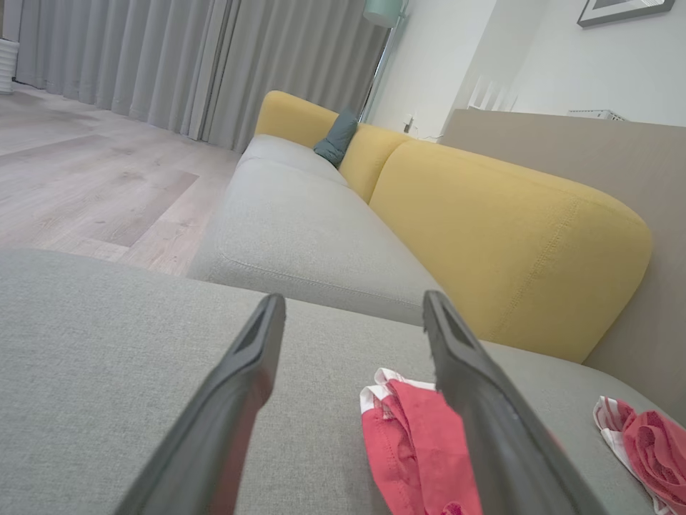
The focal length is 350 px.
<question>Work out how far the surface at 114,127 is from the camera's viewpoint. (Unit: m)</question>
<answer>2.706 m</answer>
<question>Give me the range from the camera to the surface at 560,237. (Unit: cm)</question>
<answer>66.8 cm</answer>
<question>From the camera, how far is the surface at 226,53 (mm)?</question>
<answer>3278 mm</answer>
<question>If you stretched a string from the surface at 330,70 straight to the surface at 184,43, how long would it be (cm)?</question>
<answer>132.9 cm</answer>
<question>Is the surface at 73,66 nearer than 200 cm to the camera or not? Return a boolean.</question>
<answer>False</answer>
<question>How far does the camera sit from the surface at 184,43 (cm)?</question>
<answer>315.3 cm</answer>
